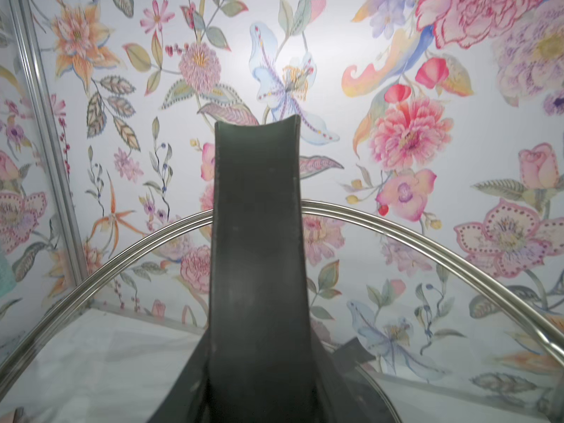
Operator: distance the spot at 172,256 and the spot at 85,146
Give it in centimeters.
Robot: 37 cm.
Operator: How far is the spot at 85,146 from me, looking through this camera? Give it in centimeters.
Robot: 59 cm.
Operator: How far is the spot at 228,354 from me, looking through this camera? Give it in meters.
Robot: 0.07 m.
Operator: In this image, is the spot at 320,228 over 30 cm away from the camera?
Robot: Yes.
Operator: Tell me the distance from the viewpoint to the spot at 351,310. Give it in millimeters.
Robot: 578 mm.
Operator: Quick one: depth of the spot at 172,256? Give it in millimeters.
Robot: 634 mm.
